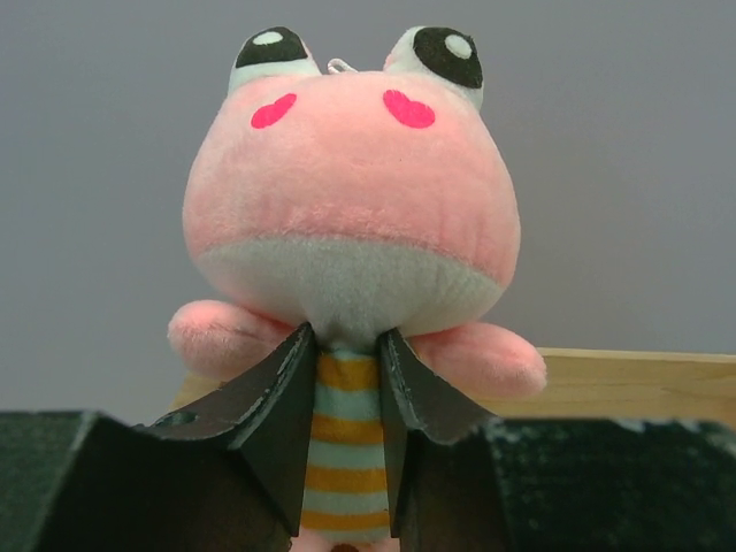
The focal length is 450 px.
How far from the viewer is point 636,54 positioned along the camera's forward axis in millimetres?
307

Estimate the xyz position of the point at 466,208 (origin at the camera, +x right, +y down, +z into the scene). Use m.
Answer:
(0.029, -0.021, 0.130)

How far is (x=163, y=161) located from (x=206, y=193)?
188 millimetres

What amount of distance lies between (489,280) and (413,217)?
0.033 metres

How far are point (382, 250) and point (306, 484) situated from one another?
0.238ft

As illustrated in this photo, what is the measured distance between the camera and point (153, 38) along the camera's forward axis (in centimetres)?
27.6

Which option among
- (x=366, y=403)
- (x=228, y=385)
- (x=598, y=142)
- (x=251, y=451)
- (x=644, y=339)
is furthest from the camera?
(x=644, y=339)

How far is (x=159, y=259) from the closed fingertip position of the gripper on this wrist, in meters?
0.210

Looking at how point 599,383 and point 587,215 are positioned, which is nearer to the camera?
point 599,383

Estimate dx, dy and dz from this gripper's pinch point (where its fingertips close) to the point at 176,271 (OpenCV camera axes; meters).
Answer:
(-0.125, -0.023, 0.160)

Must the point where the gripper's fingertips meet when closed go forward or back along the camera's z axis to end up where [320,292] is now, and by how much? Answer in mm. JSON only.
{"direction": "back", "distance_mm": 24}

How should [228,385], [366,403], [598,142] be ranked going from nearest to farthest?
[228,385] → [366,403] → [598,142]

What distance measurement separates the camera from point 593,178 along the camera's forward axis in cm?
32.4

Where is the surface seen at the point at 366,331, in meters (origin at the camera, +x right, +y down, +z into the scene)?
(0.000, 0.015, 0.131)

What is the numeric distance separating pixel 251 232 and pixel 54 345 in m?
0.267

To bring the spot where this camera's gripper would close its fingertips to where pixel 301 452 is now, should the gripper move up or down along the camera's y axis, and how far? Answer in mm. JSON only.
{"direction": "down", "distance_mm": 25}

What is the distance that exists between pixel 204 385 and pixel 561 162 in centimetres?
27.8

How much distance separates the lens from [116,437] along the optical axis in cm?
3.6

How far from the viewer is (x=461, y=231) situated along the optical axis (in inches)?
5.05

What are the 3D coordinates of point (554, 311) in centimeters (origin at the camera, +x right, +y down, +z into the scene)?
(14.5, 2.3, 34.5)

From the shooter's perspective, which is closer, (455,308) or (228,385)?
(228,385)

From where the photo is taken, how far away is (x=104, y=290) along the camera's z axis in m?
0.307

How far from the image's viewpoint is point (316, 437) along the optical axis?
0.131 metres

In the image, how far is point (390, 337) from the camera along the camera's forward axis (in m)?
0.126

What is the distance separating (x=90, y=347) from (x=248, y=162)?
0.847 ft

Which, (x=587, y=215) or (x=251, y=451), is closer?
(x=251, y=451)

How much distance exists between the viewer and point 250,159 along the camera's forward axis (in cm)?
12.8
